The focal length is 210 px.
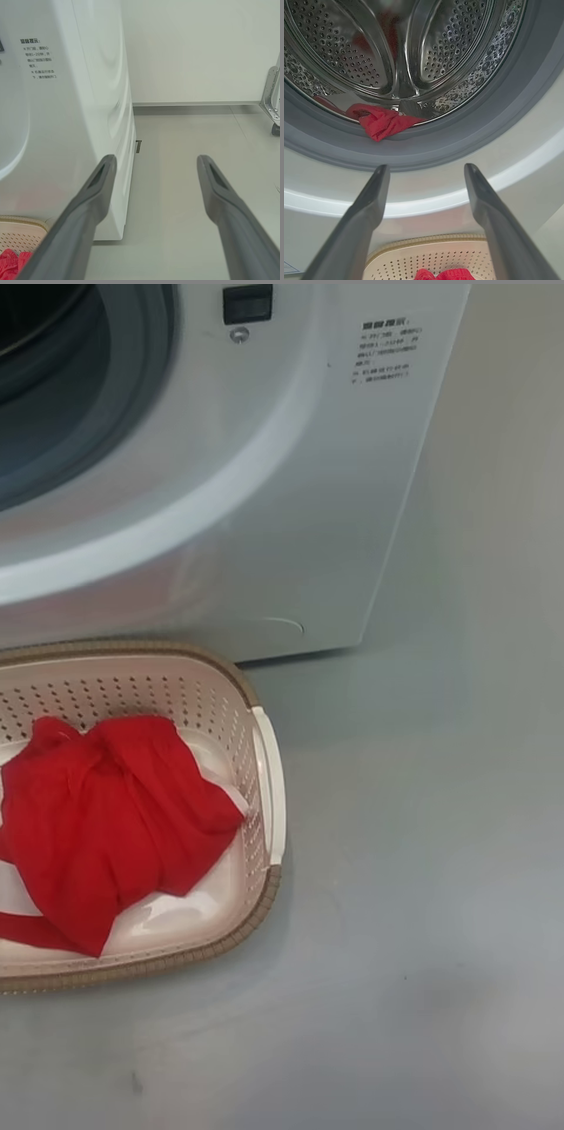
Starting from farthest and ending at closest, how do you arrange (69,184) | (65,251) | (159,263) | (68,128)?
1. (159,263)
2. (69,184)
3. (68,128)
4. (65,251)

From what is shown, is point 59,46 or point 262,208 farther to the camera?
point 262,208

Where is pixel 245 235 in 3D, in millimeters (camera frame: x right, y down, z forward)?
(34, 31, 61)

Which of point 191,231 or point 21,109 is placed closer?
point 21,109

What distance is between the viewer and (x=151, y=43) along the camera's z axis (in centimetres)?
81.2

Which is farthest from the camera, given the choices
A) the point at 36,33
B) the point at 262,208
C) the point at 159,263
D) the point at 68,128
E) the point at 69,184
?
the point at 262,208

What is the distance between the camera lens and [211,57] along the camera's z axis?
2.694ft

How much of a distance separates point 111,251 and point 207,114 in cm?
77.3

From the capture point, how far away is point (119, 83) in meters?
0.56

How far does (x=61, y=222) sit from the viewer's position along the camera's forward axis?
0.07m

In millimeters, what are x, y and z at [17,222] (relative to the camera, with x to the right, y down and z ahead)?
(-256, 170, 415)

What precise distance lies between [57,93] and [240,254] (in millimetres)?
266

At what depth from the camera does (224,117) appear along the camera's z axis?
3.211 ft

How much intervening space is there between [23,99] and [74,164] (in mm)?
118

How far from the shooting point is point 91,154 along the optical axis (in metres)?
0.32

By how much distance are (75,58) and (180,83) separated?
0.69 meters

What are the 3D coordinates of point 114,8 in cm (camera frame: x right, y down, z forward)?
(-6.3, -32.8, 53.5)

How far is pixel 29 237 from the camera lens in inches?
16.82

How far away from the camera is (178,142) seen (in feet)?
2.75

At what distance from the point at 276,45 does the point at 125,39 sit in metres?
0.58

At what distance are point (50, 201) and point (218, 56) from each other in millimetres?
781

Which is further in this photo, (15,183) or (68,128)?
(15,183)

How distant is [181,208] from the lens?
0.57 meters
